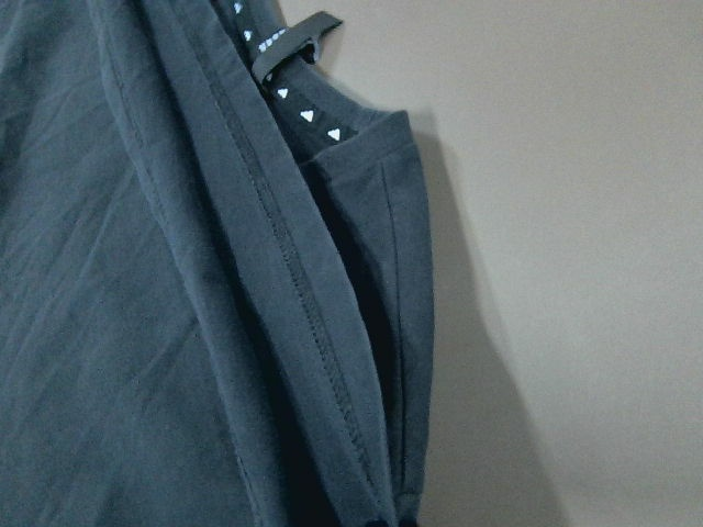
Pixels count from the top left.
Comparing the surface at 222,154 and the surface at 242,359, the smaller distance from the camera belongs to the surface at 242,359.
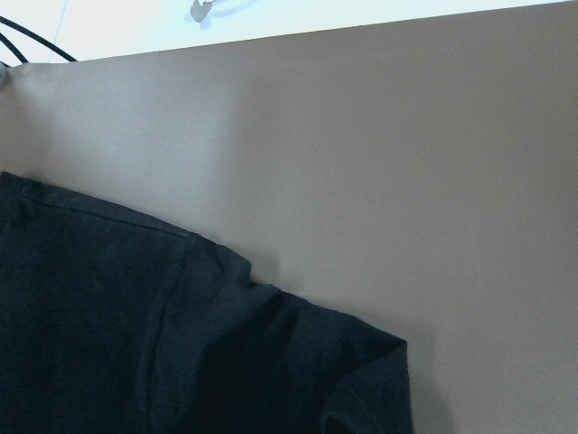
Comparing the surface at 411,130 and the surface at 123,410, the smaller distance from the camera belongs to the surface at 123,410.
